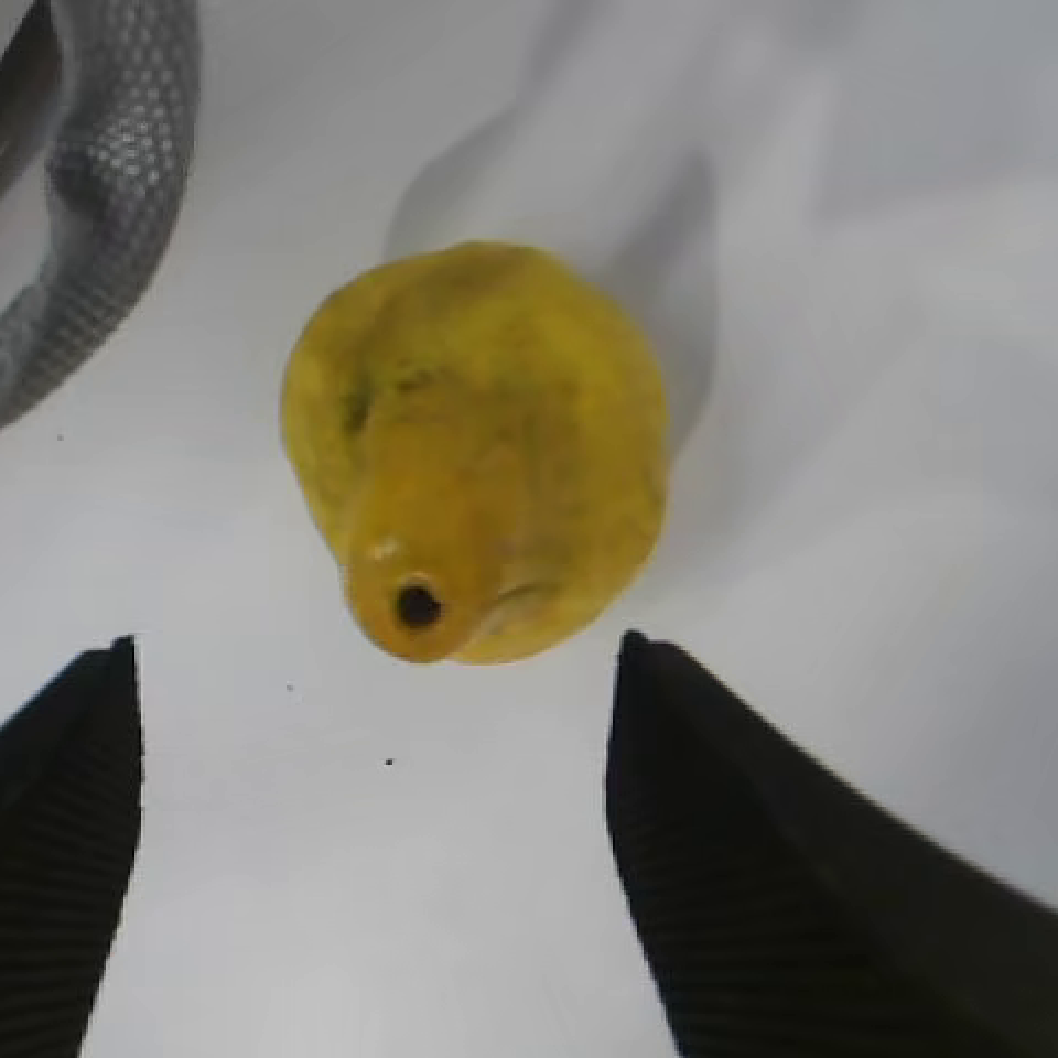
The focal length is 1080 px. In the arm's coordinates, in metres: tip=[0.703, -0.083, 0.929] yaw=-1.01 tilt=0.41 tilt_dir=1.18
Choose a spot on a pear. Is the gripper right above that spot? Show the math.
Pear: at (479, 448)
Going straight down, the gripper lands at: (413, 656)
Error right in the picture ≈ 0.007 m
Error up in the picture ≈ 0.028 m
Picture right, in the arm's axes = (cos(yaw), sin(yaw)) = (cos(-1.01), sin(-1.01)) = (0.532, -0.847)
Picture up, in the arm's axes = (-sin(yaw), cos(yaw)) = (0.847, 0.532)
Move = error right × picture right + error up × picture up = 0.007 × (0.532, -0.847) + 0.028 × (0.847, 0.532) = (0.027, 0.009) m
New position = tip + move = (0.703, -0.083) + (0.027, 0.009) = (0.730, -0.074) m
Distance to move = √(0.027² + 0.009²) = 0.028 m
Lined up (within 0.02 m)? 0.028 ≥ 0.02, so no
